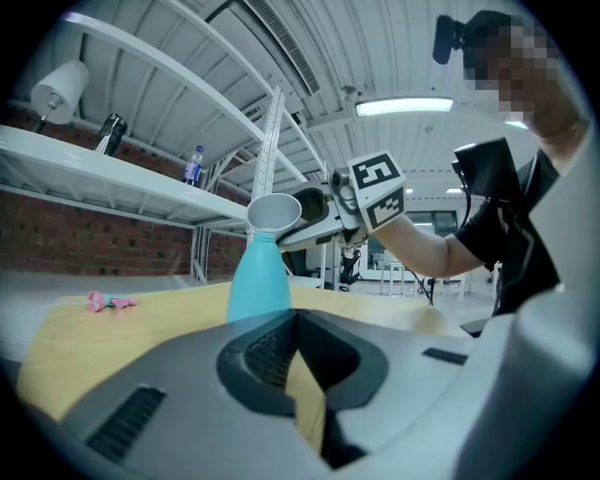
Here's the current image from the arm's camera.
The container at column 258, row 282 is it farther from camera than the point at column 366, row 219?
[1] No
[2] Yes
1
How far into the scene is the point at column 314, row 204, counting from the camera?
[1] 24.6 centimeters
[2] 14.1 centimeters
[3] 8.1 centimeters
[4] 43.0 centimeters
1
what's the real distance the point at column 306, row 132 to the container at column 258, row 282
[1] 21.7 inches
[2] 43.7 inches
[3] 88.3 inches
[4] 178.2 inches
3
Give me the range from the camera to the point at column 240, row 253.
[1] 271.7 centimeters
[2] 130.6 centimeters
2
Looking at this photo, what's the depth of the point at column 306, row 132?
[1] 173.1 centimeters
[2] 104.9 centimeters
1
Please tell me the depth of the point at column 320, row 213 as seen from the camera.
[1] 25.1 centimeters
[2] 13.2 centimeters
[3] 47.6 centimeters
1
